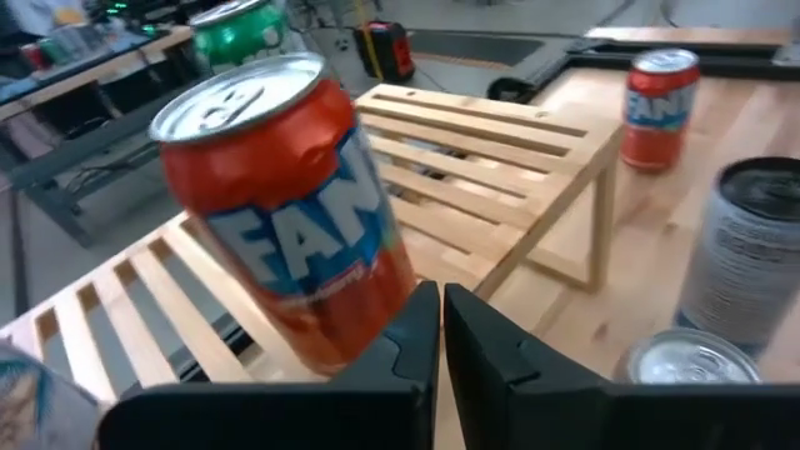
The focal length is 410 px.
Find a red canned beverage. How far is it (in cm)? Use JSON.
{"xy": [273, 179], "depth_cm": 11.2}
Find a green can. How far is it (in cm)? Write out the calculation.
Position in the image: (240, 30)
Endpoints: (194, 42), (286, 21)
Size in pixels = √((286 − 194)² + (42 − 21)²) = 94 px
Real size ≈ 6.1 cm
Depth = focal length × real size / size in pixels = 410 × 6.1 / 94 = 26.6 cm
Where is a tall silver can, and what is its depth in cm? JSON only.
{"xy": [743, 274], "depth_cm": 22.6}
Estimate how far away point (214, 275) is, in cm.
25.8
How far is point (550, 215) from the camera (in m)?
0.234
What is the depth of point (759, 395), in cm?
3.4
